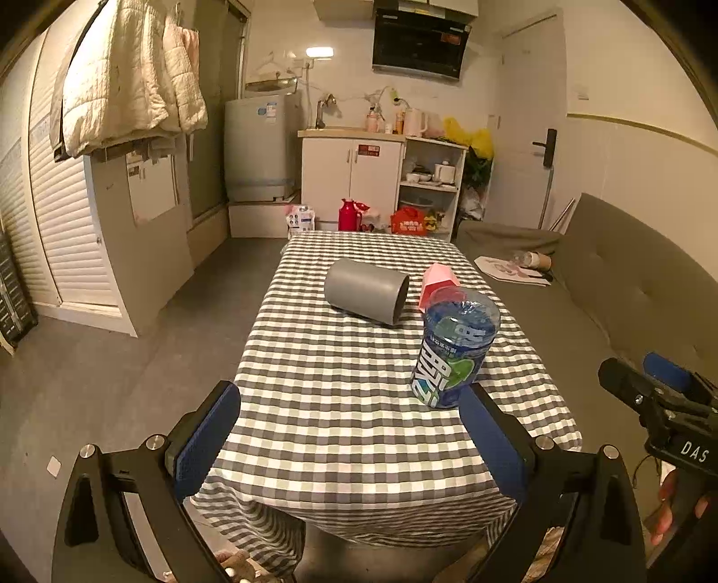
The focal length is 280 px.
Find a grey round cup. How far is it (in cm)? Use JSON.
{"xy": [367, 290], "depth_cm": 34.4}
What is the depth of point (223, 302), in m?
1.258
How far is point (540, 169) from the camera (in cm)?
125.1
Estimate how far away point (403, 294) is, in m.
0.383
